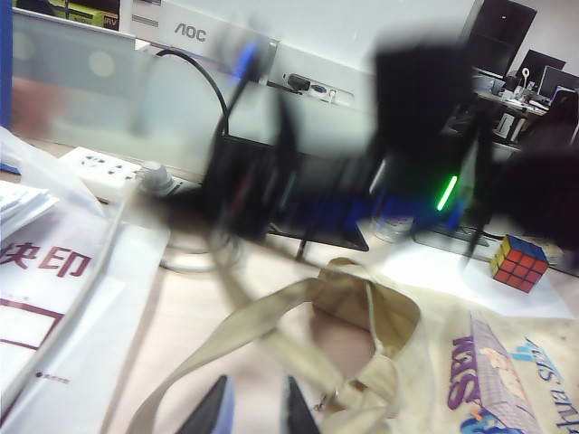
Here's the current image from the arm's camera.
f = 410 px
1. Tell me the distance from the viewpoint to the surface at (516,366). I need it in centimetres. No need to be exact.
~42 centimetres.
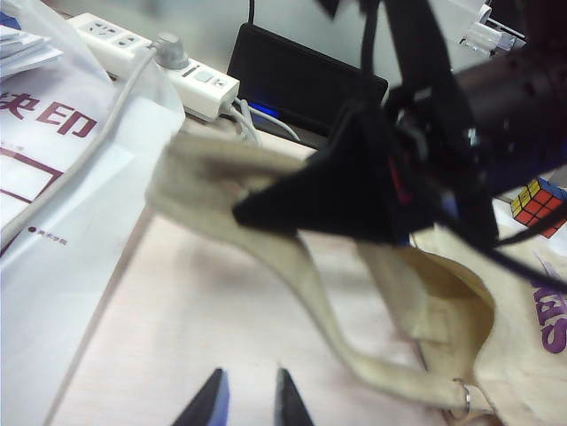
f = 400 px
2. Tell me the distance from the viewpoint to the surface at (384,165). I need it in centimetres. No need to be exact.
~18 centimetres.
